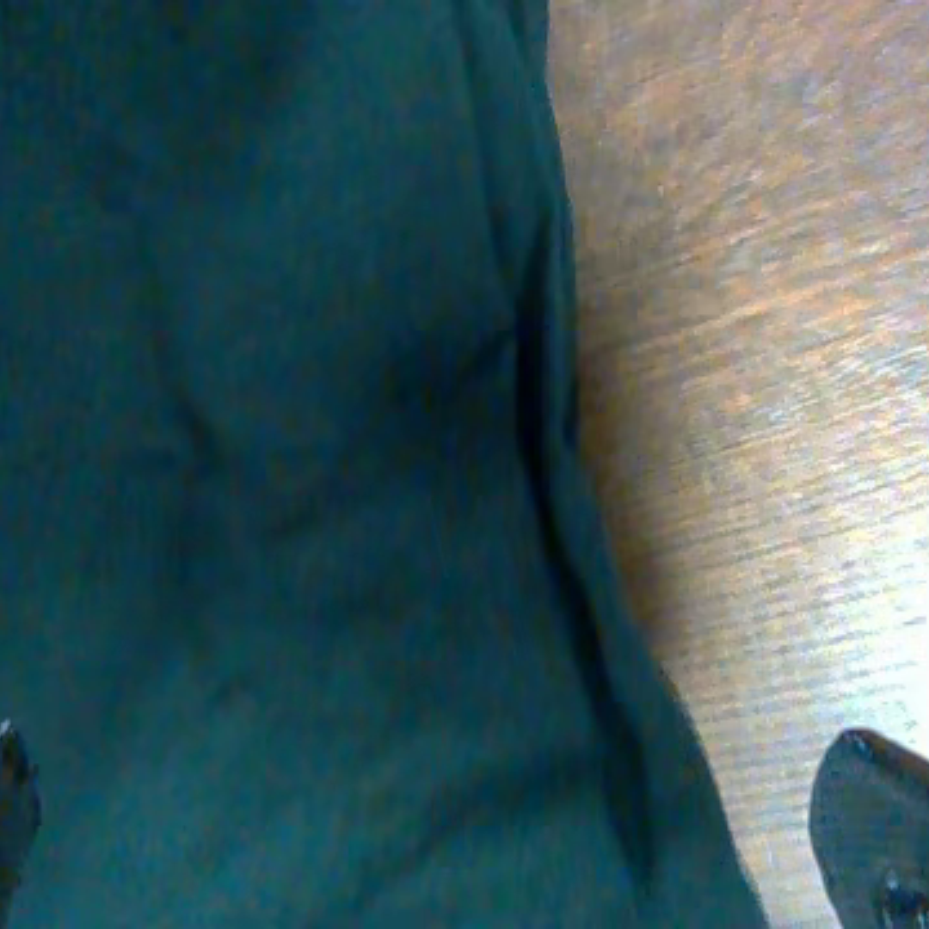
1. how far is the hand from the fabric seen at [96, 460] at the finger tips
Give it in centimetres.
about 9.5 cm
